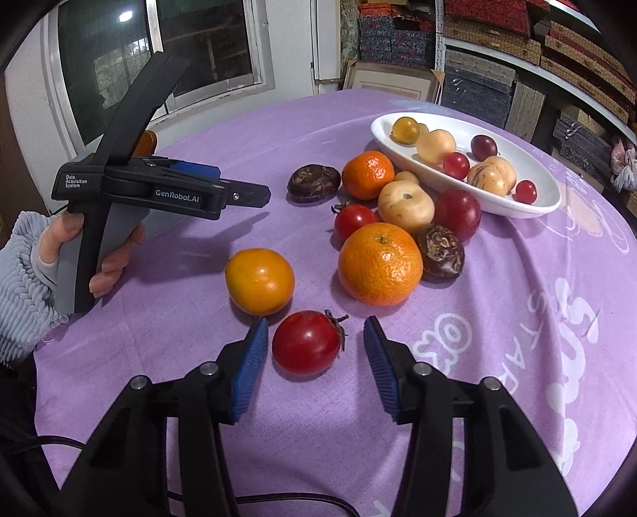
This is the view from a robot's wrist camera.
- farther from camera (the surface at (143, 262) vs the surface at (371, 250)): the surface at (143, 262)
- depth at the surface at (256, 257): 12.6 centimeters
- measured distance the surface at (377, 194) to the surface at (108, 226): 21.0 centimeters
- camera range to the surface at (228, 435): 9.7 centimeters
